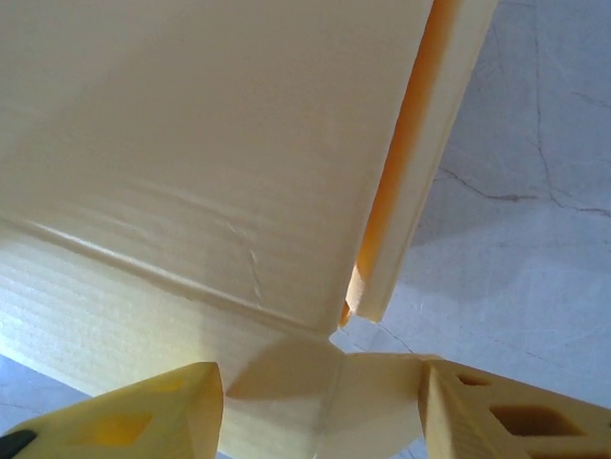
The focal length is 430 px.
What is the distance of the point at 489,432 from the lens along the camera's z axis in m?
0.061

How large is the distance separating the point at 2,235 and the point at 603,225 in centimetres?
15.7

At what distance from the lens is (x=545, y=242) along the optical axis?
0.394 ft

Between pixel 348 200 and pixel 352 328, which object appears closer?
pixel 348 200

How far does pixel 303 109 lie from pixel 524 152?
0.225 ft

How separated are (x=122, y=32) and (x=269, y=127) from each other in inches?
1.56

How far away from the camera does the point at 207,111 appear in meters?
0.088

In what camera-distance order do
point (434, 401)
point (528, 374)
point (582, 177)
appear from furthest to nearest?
point (528, 374)
point (582, 177)
point (434, 401)

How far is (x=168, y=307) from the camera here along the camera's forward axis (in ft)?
0.312

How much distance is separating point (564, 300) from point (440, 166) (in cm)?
5.4

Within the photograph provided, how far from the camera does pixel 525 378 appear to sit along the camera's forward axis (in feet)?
0.439

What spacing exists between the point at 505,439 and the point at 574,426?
0.012 m

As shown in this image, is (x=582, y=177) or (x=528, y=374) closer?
(x=582, y=177)

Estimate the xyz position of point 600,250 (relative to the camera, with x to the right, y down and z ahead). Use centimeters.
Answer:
(8.3, 0.6, 11.7)

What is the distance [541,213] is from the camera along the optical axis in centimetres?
11.8

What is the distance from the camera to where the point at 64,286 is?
10.2cm

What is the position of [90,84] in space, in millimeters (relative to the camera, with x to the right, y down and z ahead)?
(-48, -32, 94)

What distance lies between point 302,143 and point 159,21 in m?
0.041

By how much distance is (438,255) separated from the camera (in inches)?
5.13

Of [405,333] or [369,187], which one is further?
[405,333]

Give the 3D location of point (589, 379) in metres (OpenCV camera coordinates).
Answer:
(0.087, 0.046, 0.128)

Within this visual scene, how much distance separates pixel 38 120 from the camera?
9.9 centimetres

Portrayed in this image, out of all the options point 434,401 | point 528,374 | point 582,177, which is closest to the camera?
point 434,401
